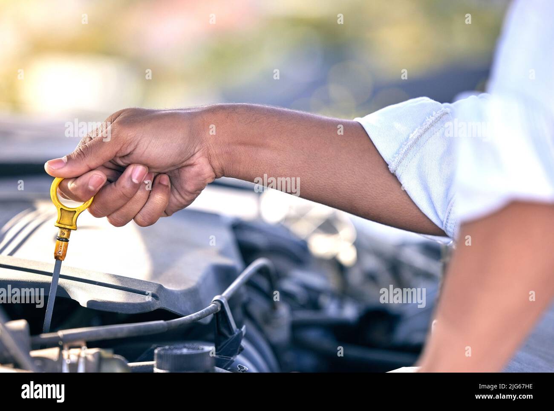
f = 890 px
Q: How far off is the metal dipstick rod from whoever took this picture?
[A] 3.365 meters
[B] 0.750 meters
[C] 1.589 meters
A: B
Q: Using depth, how far is the spot at pixel (137, 192) from the black oil cap at (184, 358)?
[A] 0.224 meters
[B] 0.134 meters
A: A
Q: If I'm looking through this camera, how far away is the spot at pixel (551, 244)?
[A] 0.961 meters
[B] 0.349 meters
[C] 0.211 meters
[D] 0.580 meters
A: D
Q: Straight-line distance, the shirt sleeve at (419, 153) to the engine hose at (151, 324)?
[A] 0.289 meters
[B] 0.742 meters
[C] 0.463 meters
A: A
Q: Depth to the engine hose at (151, 324), please.
[A] 0.705 meters
[B] 0.485 meters
[C] 1.025 meters
[D] 1.490 meters
A: A
